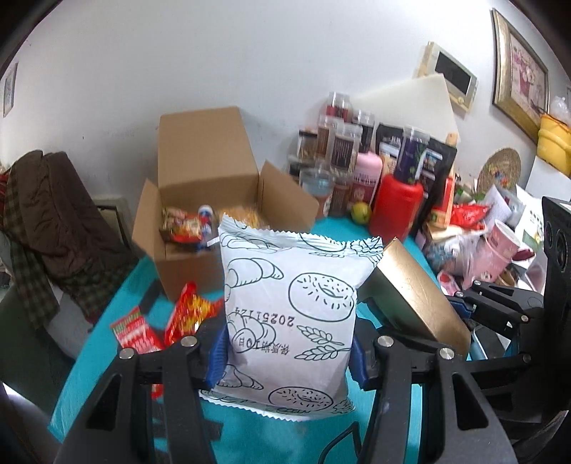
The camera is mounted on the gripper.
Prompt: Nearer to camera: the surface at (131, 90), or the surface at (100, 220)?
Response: Looks like the surface at (131, 90).

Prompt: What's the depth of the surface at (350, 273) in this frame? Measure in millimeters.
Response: Looks like 93 millimetres.

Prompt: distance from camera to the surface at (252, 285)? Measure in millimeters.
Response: Close to 89 millimetres.

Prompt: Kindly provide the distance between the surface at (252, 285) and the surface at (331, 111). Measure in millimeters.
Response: About 559 millimetres, straight-line.

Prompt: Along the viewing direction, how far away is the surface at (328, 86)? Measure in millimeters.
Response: Roughly 486 millimetres from the viewpoint.

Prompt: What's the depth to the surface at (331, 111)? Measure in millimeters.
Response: Its depth is about 495 millimetres.

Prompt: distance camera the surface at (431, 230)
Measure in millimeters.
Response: The camera is 439 millimetres from the surface at (431, 230).

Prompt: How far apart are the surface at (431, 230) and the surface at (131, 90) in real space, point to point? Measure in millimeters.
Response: Estimated: 986 millimetres.

